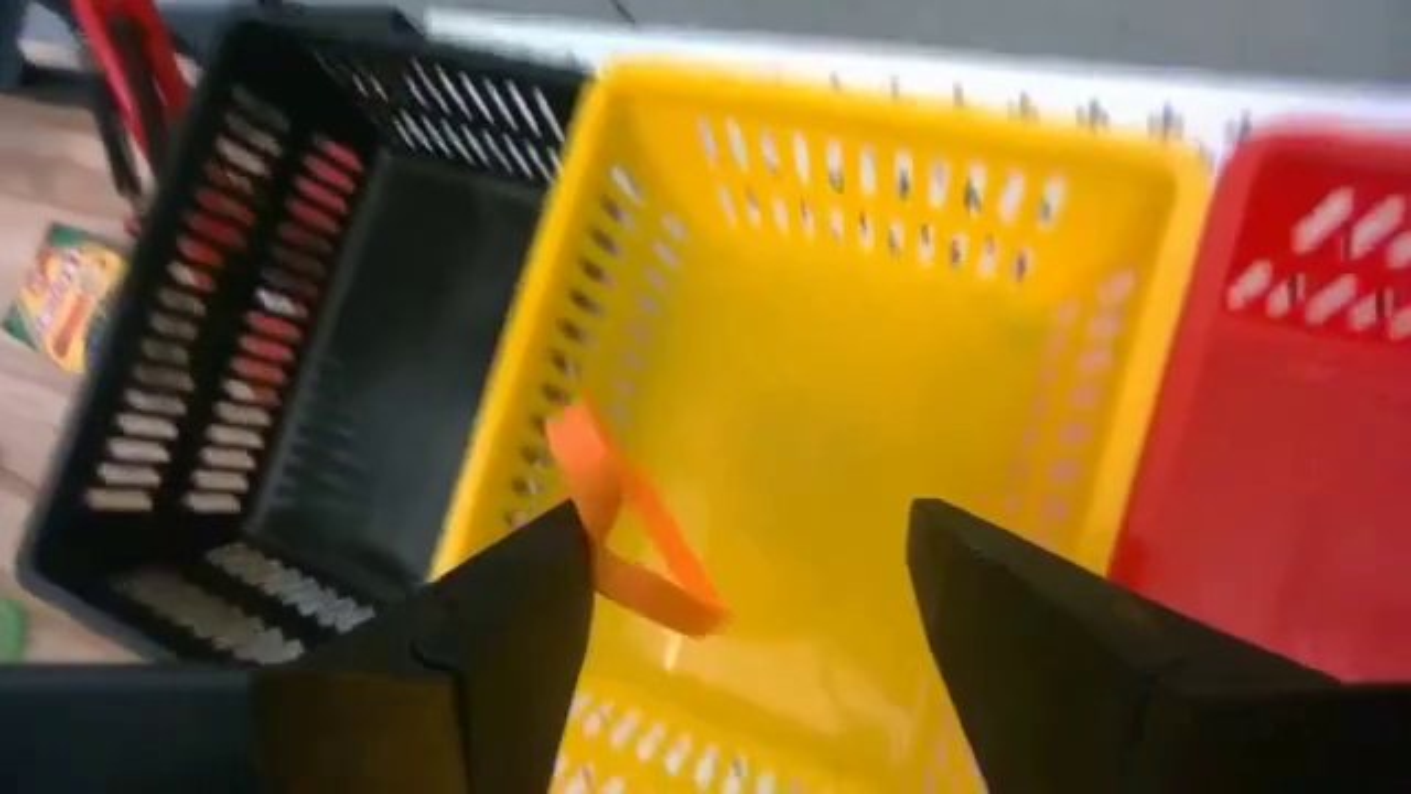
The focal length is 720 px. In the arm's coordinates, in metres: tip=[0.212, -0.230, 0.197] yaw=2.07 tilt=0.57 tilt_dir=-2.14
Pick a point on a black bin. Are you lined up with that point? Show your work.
Black bin: pixel (201, 331)
Going straight down, the gripper lands at: (827, 512)
Offset right in the image: about -0.161 m
Offset up in the image: about 0.047 m
Image right, in the arm's axes = (cos(yaw), sin(yaw)) = (cos(2.07), sin(2.07)) = (-0.479, 0.878)
Image up, in the arm's axes = (-sin(yaw), cos(yaw)) = (-0.878, -0.479)
Move = offset right * image right + offset up * image up = -0.161 * (-0.479, 0.878) + 0.047 * (-0.878, -0.479) = (0.036, -0.164) m
Goal = tip + move = (0.212, -0.230) + (0.036, -0.164) = (0.248, -0.394) m
Length of the move = sqrt(0.036^2 + (-0.164)^2) = 0.168 m
Lined up (within 0.02 m)? 0.168 >= 0.02, so no
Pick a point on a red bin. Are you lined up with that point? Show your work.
Red bin: pixel (1301, 420)
Going straight down, the gripper lands at: (827, 512)
Offset right in the image: about 0.102 m
Offset up in the image: about 0.021 m
Image right, in the arm's axes = (cos(yaw), sin(yaw)) = (cos(2.07), sin(2.07)) = (-0.479, 0.878)
Image up, in the arm's axes = (-sin(yaw), cos(yaw)) = (-0.878, -0.479)
Move = offset right * image right + offset up * image up = 0.102 * (-0.479, 0.878) + 0.021 * (-0.878, -0.479) = (-0.067, 0.079) m
Goal = tip + move = (0.212, -0.230) + (-0.067, 0.079) = (0.145, -0.151) m
Length of the move = sqrt((-0.067)^2 + 0.079^2) = 0.104 m
Lined up (within 0.02 m)? 0.104 >= 0.02, so no
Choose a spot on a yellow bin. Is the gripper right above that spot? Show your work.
Yellow bin: pixel (1103, 263)
Going straight down, the gripper lands at: (827, 512)
Offset right in the image: about 0.059 m
Offset up in the image: about 0.049 m
Image right, in the arm's axes = (cos(yaw), sin(yaw)) = (cos(2.07), sin(2.07)) = (-0.479, 0.878)
Image up, in the arm's axes = (-sin(yaw), cos(yaw)) = (-0.878, -0.479)
Move = offset right * image right + offset up * image up = 0.059 * (-0.479, 0.878) + 0.049 * (-0.878, -0.479) = (-0.071, 0.028) m
Goal = tip + move = (0.212, -0.230) + (-0.071, 0.028) = (0.141, -0.202) m
Length of the move = sqrt((-0.071)^2 + 0.028^2) = 0.076 m
Lined up (within 0.02 m)? 0.076 >= 0.02, so no
